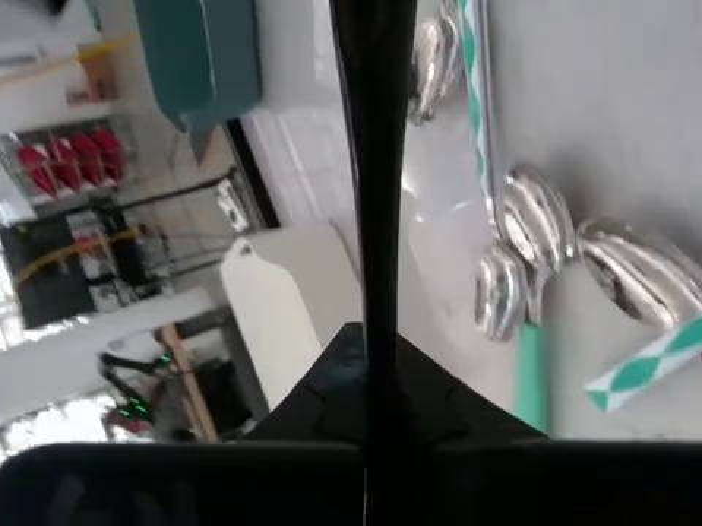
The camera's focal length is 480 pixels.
A string stretched from the surface at x=521, y=27 to the surface at x=155, y=65 would measure 412 mm.
A string stretched from the surface at x=78, y=104 to the surface at x=642, y=403 would measure 5196 mm.
A string stretched from the surface at x=321, y=260 to the surface at x=73, y=92 would measure 4960 mm.
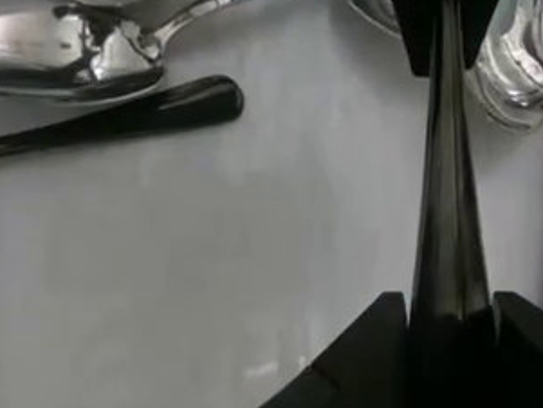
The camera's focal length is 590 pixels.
A string stretched from the surface at x=15, y=302 to the slim black handle seen at x=439, y=157 would measure 117 mm.
A string stretched from the surface at x=386, y=145 to the surface at x=522, y=343 would measure 123 mm.
A string stretched from the surface at x=110, y=138 to the surface at x=347, y=253 would measure 77 mm.
